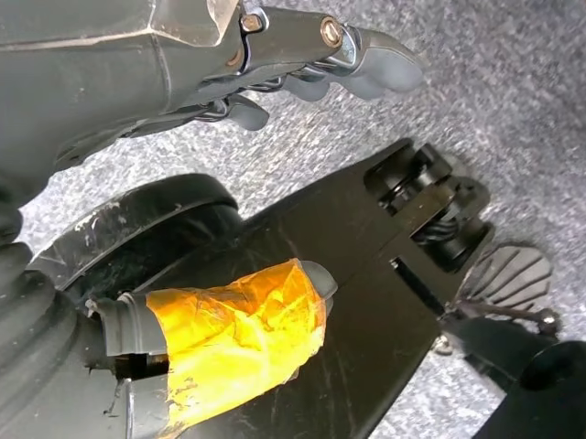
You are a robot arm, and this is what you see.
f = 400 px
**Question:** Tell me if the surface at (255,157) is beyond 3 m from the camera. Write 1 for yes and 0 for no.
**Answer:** 0

